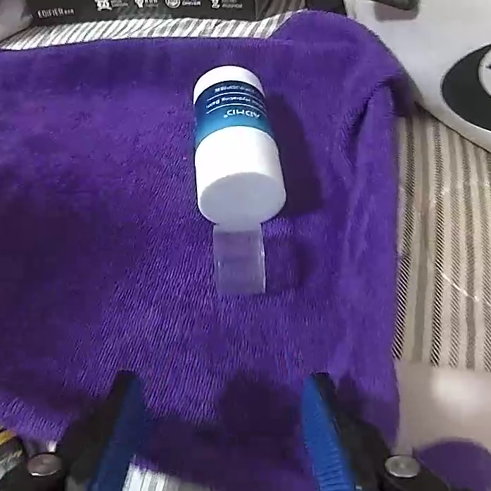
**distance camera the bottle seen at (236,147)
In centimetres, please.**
roughly 16.6 cm

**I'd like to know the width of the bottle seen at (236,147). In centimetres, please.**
roughly 3.4 cm

